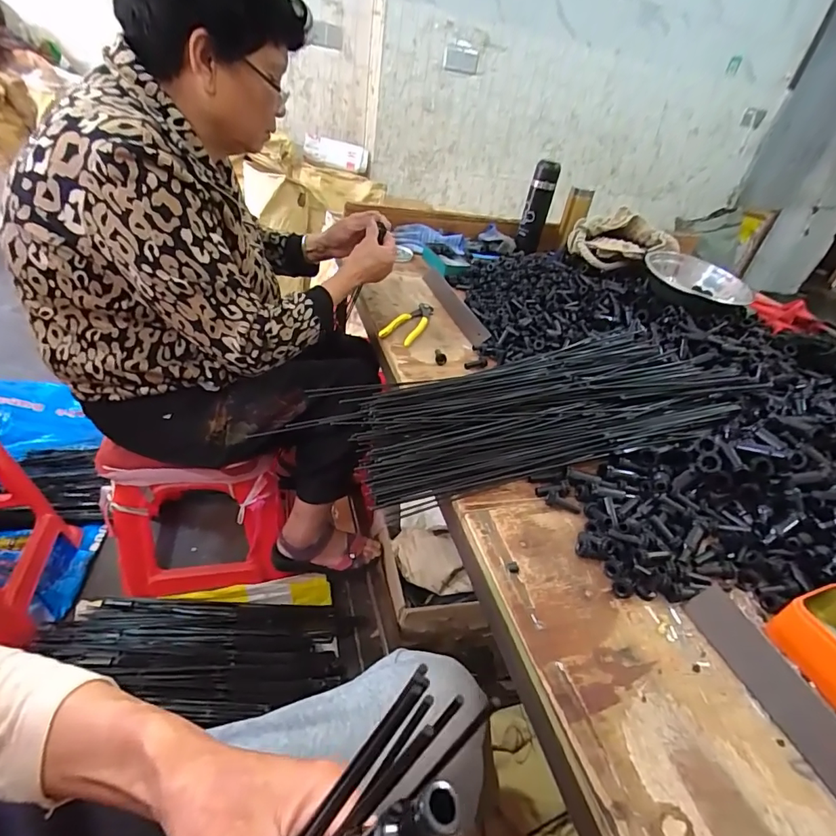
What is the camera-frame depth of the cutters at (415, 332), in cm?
83.6
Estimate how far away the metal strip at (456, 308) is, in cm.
92.2
